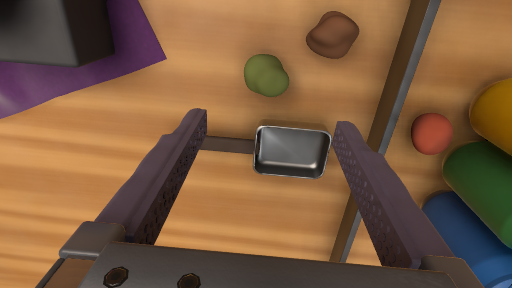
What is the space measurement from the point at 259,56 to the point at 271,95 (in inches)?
1.29

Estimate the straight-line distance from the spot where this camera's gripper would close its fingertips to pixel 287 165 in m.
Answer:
0.12

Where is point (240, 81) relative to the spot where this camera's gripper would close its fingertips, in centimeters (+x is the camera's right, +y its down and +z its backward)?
(-2.4, -4.7, -7.4)

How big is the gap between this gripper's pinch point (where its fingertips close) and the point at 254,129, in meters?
0.10

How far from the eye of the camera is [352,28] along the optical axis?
0.19m

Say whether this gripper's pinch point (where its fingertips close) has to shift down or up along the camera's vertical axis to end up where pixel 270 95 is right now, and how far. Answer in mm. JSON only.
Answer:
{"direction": "up", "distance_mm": 30}

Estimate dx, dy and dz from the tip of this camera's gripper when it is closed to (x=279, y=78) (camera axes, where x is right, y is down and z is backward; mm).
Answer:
(10, -42, -45)

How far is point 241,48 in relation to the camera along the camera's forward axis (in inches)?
8.95

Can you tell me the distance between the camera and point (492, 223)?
0.665ft

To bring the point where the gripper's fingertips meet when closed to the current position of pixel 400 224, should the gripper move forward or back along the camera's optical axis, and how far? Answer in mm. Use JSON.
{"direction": "back", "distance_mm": 79}

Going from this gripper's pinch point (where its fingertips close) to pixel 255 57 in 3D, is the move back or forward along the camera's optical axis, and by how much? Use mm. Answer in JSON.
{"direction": "forward", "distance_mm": 44}

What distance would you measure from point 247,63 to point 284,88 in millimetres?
37

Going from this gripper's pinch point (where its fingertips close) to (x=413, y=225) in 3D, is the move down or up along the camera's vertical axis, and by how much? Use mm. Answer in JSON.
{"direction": "down", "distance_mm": 38}

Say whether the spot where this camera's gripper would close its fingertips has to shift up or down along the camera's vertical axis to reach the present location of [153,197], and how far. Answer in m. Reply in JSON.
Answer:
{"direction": "down", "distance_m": 0.030}

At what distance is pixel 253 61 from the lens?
211 millimetres

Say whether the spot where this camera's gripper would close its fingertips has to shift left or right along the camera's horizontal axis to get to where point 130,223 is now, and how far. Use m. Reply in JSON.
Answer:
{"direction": "left", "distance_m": 0.048}

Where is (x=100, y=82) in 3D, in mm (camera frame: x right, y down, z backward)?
(-146, -58, -247)

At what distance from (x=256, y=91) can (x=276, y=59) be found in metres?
0.03

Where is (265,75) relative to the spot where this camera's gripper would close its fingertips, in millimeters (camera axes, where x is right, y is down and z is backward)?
(-2, -44, -41)

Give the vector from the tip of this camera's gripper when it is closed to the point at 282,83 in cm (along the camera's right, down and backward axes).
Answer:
(1.2, -3.9, -4.7)
